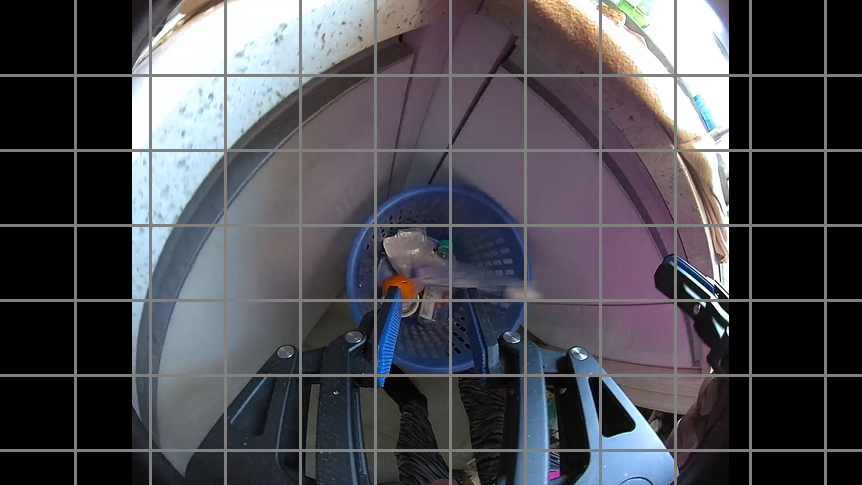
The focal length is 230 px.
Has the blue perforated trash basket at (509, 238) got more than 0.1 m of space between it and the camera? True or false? True
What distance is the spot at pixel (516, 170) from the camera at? ~0.240 m
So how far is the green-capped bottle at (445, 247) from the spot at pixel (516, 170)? ~0.270 m
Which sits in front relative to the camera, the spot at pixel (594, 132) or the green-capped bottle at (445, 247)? The spot at pixel (594, 132)
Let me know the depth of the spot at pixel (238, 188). ~0.082 m
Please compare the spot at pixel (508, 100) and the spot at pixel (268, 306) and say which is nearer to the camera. The spot at pixel (508, 100)
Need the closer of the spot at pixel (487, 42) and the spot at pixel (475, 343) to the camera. The spot at pixel (475, 343)
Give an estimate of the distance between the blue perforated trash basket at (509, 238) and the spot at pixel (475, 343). ~0.267 m
